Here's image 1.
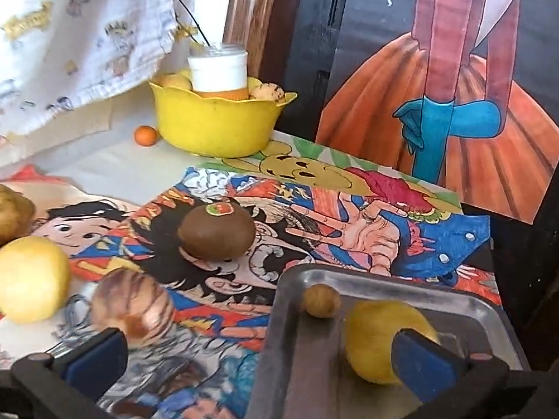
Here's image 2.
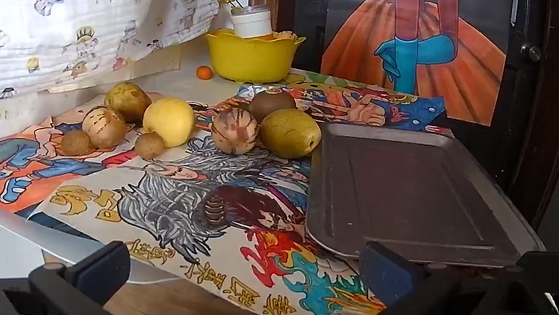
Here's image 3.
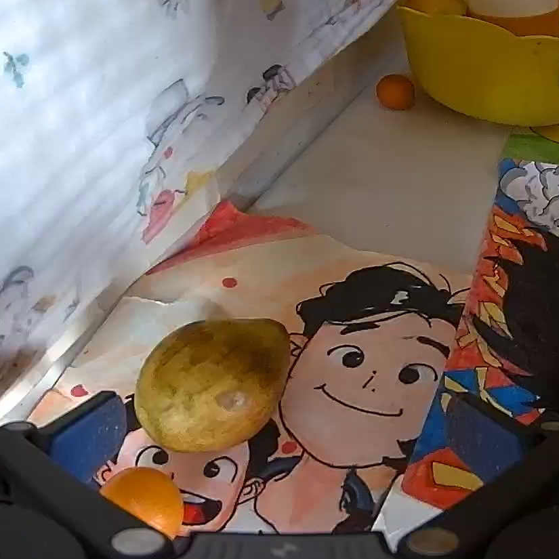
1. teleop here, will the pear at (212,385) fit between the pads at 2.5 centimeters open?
no
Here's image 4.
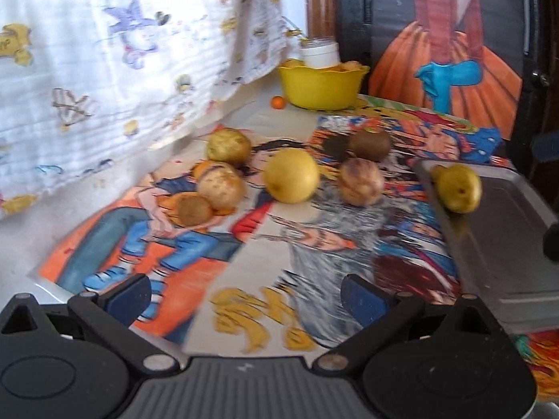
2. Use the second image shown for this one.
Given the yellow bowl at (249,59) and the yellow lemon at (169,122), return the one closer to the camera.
the yellow lemon
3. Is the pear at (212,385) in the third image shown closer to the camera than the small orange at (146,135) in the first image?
yes
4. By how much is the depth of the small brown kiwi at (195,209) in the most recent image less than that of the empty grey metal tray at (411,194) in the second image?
4.9 centimeters
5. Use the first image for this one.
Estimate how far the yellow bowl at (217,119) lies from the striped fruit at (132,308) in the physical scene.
35.8 centimeters
